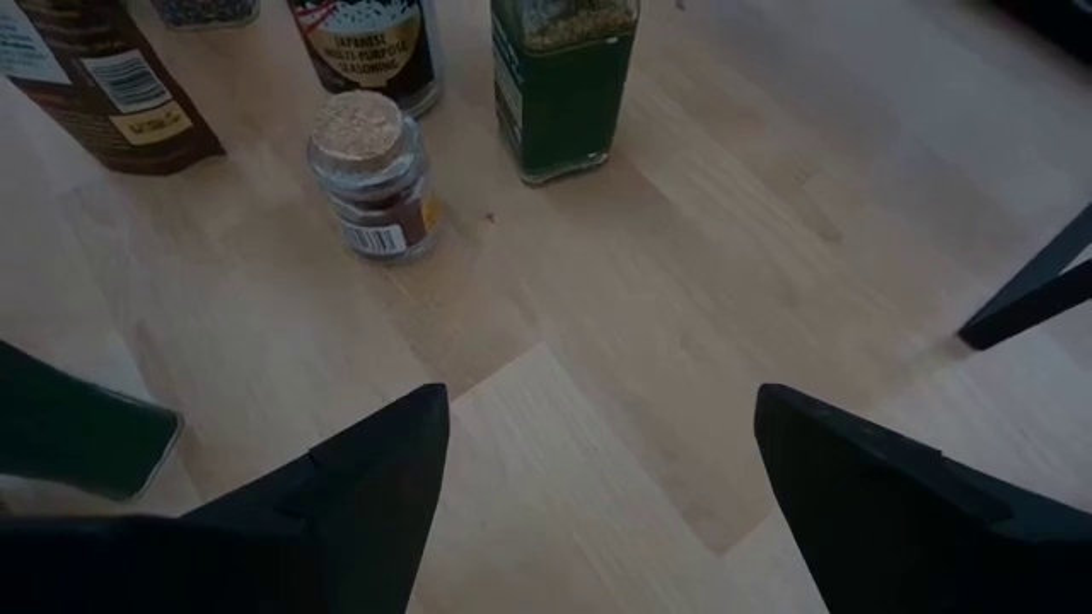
Operator: Which side of the cork-topped jar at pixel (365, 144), left or right, should a spoon go if it must sit between the cork-topped jar and the brown packet at pixel (81, 62) in the picture?
Robot: left
Operator: To carry the cork-topped jar over to the brown packet at pixel (81, 62), should the arm head toward the left side of the frame?
Robot: yes
